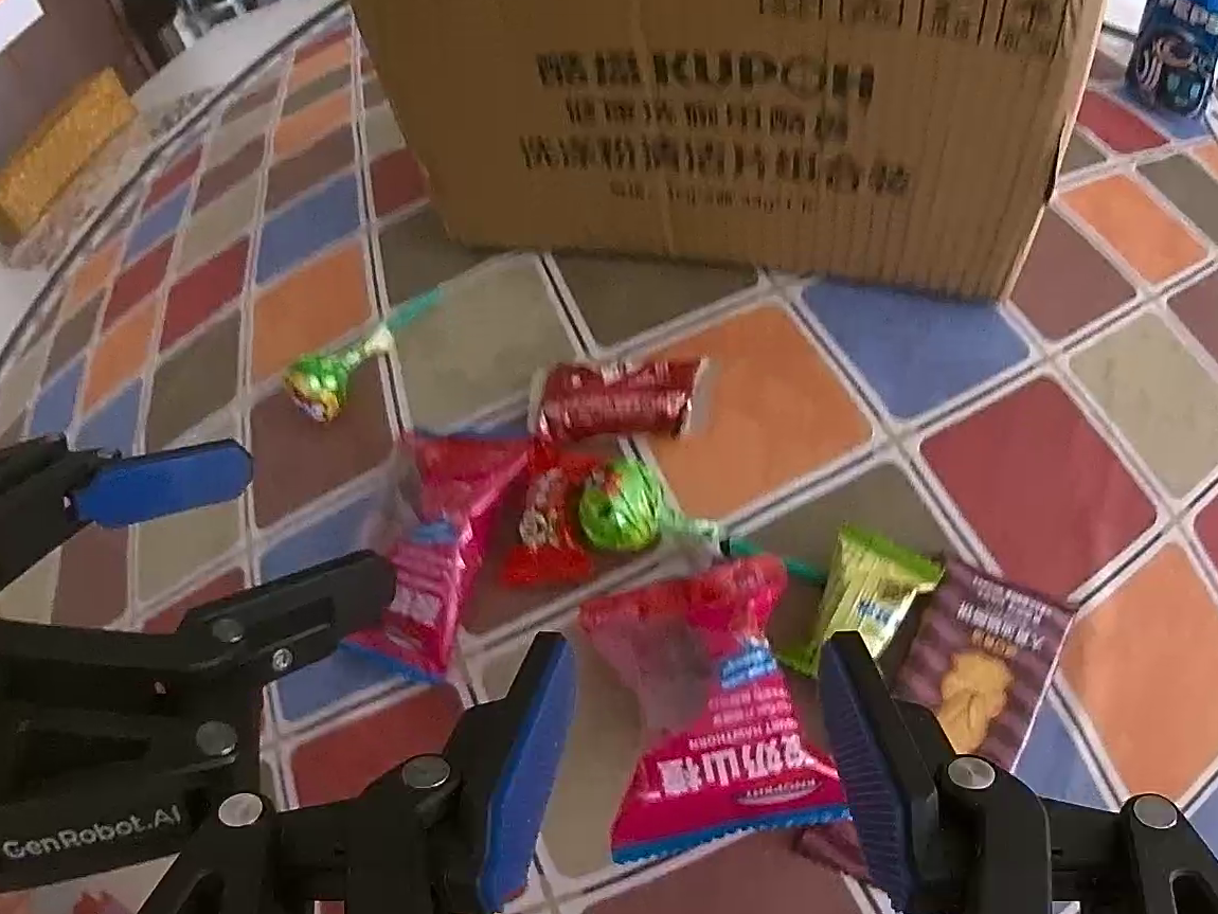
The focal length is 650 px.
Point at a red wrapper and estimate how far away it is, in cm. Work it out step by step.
Pixel: (578, 399)
Endpoints: (531, 404), (696, 397)
Span in pixels = √((696 - 531)² + (404 - 397)²) = 165 px
Physical span ≈ 5.3 cm
Distance from the camera = focal length × physical span / span in pixels = 650 × 5.3 / 165 = 20.9 cm
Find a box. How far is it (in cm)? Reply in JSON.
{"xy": [784, 51], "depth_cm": 15.2}
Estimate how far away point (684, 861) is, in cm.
14.8
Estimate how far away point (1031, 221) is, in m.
0.182
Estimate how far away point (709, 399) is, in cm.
21.6
